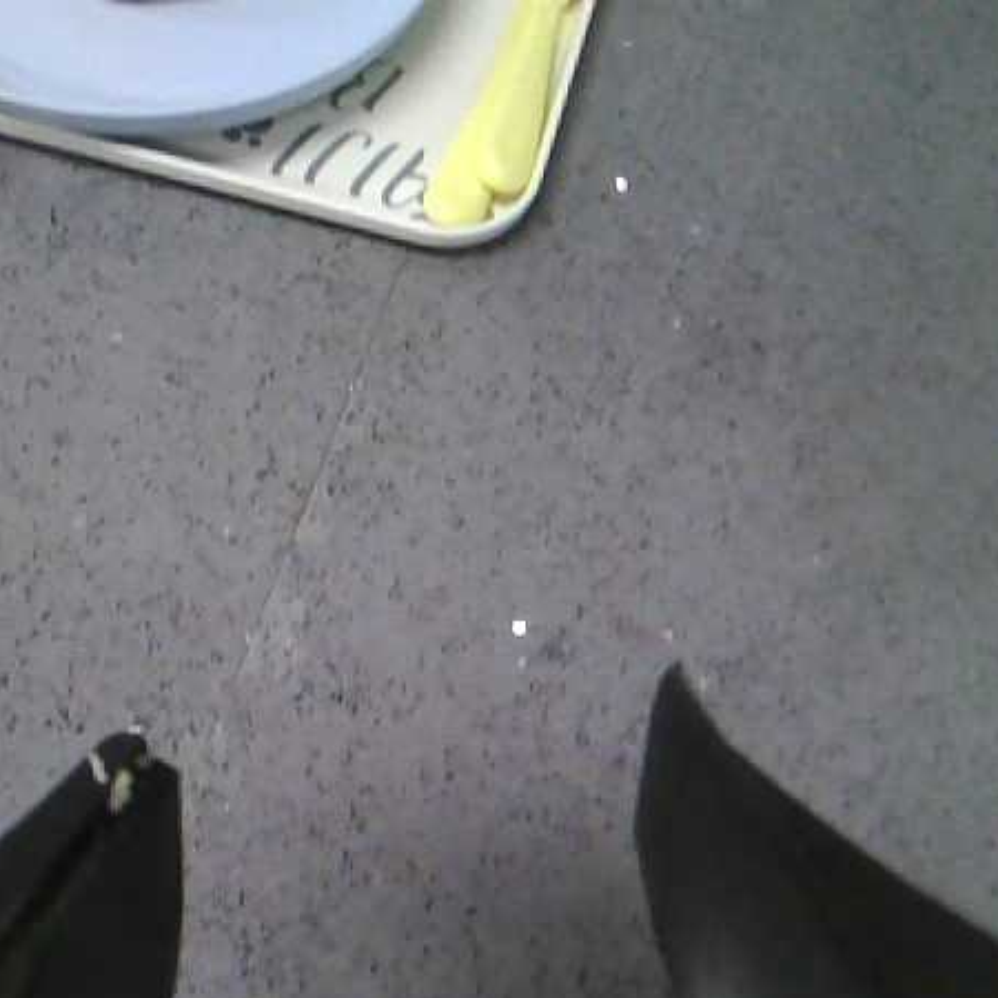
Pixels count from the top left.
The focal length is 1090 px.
Question: Which side of the fingers is the plate at [125, 67] on, and how far over? Use a full sentence.
Answer: Measured sideways from the fingers, the position of the plate at [125, 67] is 10.0cm to the left.

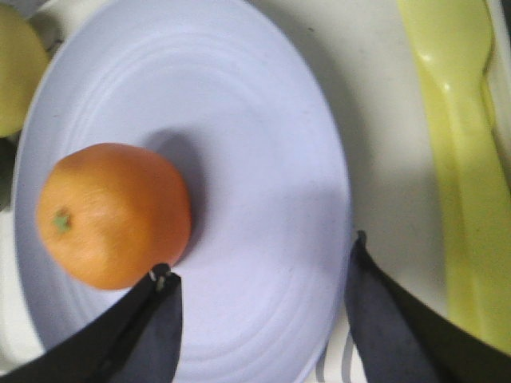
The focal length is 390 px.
Question: Which side of the fingers is the plate at [200, 83] on, and how far over? Use a full sentence.
Answer: Measured sideways from the fingers, the position of the plate at [200, 83] is 3.3cm to the left.

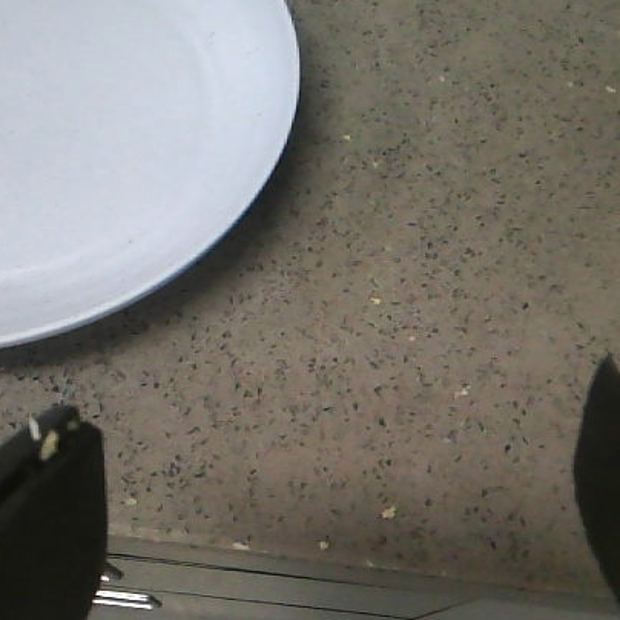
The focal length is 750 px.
Question: Which side of the fingers is the plate at [68, 69] on, and how far over? Use a full sentence.
Answer: Measured sideways from the fingers, the position of the plate at [68, 69] is 10.8cm to the left.

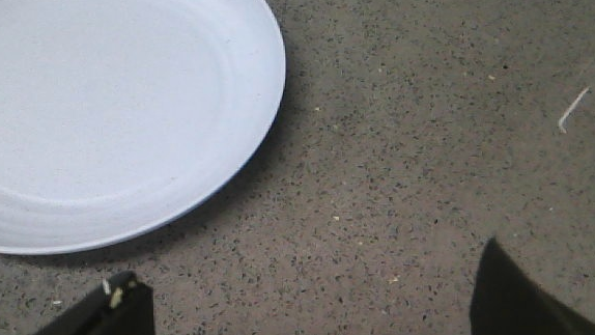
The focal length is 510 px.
Question: Which side of the fingers is the plate at [129, 54] on, and how far over? Use a full sentence.
Answer: Measured sideways from the fingers, the position of the plate at [129, 54] is 11.1cm to the left.

